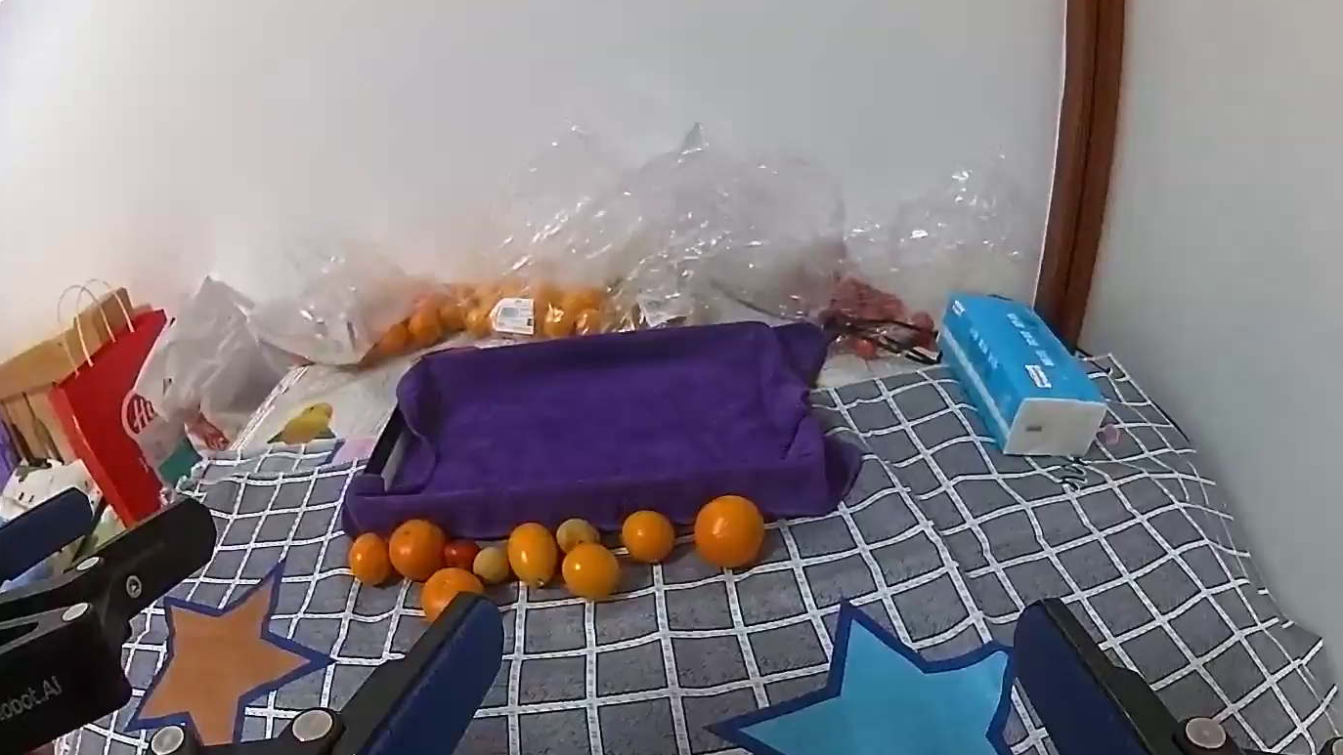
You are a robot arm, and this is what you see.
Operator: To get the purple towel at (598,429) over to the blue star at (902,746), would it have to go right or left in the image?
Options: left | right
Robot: right
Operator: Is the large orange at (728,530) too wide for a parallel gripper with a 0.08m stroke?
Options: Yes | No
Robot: No
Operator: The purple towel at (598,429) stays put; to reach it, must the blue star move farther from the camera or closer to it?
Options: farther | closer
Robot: farther
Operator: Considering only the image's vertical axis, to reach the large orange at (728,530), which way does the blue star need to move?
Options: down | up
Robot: up
